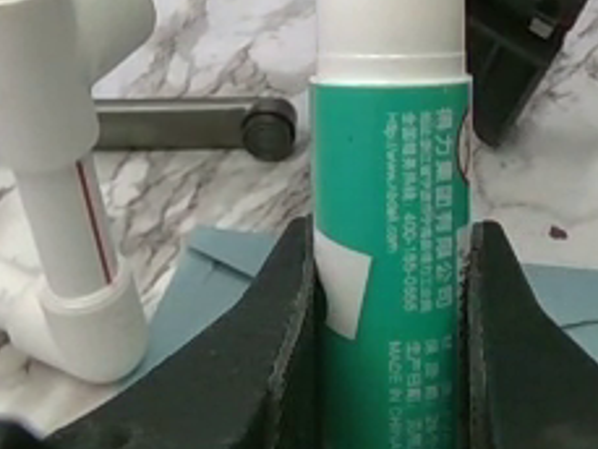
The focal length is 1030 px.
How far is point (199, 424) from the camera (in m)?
0.080
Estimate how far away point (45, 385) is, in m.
0.390
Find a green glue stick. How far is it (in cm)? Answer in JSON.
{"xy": [393, 264], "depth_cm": 11.7}
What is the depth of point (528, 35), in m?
0.434
